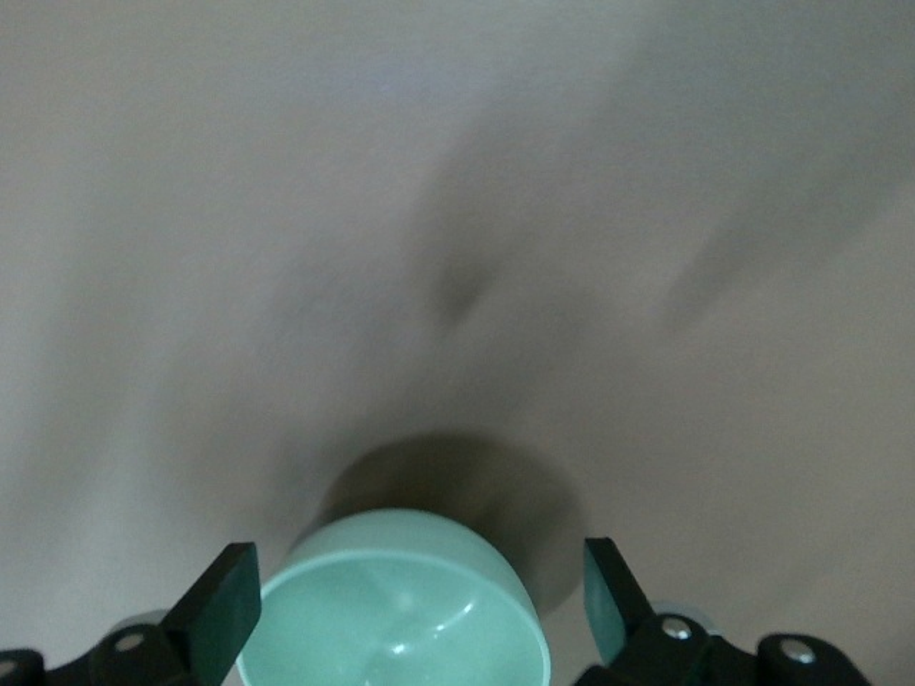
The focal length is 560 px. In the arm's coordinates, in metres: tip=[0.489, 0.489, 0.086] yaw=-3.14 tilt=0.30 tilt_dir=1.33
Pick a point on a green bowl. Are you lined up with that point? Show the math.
Green bowl: pixel (401, 606)
Spot straight below the gripper: (448, 403)
Error right in the image ~ -0.023 m
Error up in the image ~ -0.105 m
Image right, in the arm's axes = (cos(yaw), sin(yaw)) = (cos(-3.14), sin(-3.14)) = (-1.000, -0.002)
Image up, in the arm's axes = (-sin(yaw), cos(yaw)) = (0.002, -1.000)
Move = error right * image right + error up * image up = -0.023 * (-1.000, -0.002) + (-0.105) * (0.002, -1.000) = (0.023, 0.105) m
Goal = tip + move = (0.489, 0.489) + (0.023, 0.105) = (0.512, 0.594) m
Length of the move = sqrt(0.023**2 + 0.105**2) = 0.107 m
Lined up (within 0.02 m)? 0.107 >= 0.02, so no
